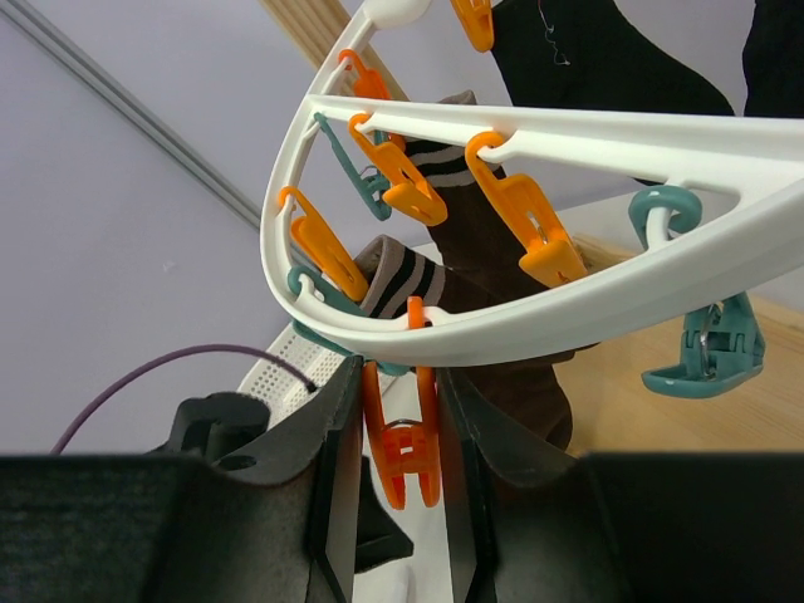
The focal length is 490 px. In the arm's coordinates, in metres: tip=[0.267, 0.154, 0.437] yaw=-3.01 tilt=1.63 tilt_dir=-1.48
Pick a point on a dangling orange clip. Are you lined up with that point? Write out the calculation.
Dangling orange clip: at (405, 459)
Where the gripper would land if lowered straight down: (401, 370)
Offset right in the picture ≈ -0.010 m
Offset up in the picture ≈ -0.020 m
Picture right, in the arm's axes = (cos(yaw), sin(yaw)) = (cos(-3.01), sin(-3.01)) = (-0.991, -0.131)
Picture up, in the arm's axes = (-sin(yaw), cos(yaw)) = (0.131, -0.991)
Move = offset right × picture right + offset up × picture up = -0.010 × (-0.991, -0.131) + (-0.020) × (0.131, -0.991) = (0.007, 0.021) m
Target = tip + move = (0.267, 0.154) + (0.007, 0.021) = (0.274, 0.175) m
Length of the move = √(0.007² + 0.021²) = 0.022 m
Lined up (within 0.02 m)? 0.022 ≥ 0.02, so no
